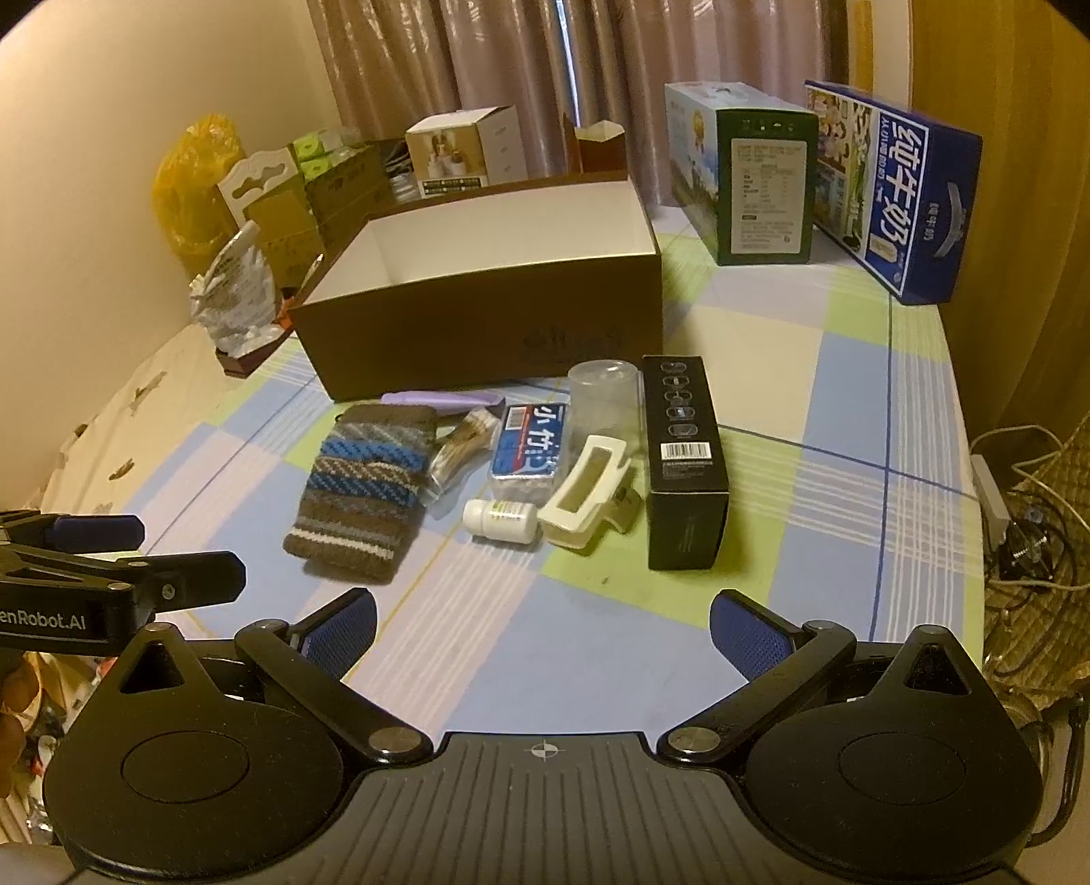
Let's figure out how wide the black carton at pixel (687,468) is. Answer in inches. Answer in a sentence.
A gripper closing on the black carton at pixel (687,468) needs an opening of about 1.7 inches.

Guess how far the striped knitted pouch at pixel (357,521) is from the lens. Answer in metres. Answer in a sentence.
The z-distance from the camera to the striped knitted pouch at pixel (357,521) is 0.354 metres.

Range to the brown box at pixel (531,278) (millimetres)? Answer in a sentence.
The camera sees the brown box at pixel (531,278) at a depth of 389 millimetres.

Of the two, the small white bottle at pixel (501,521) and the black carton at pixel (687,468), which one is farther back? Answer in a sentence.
Out of the small white bottle at pixel (501,521) and the black carton at pixel (687,468), the one further from the camera is the small white bottle.

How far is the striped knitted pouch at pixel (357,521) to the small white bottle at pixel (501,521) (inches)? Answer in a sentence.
The segment joining the striped knitted pouch at pixel (357,521) and the small white bottle at pixel (501,521) has a length of 4.3 inches.

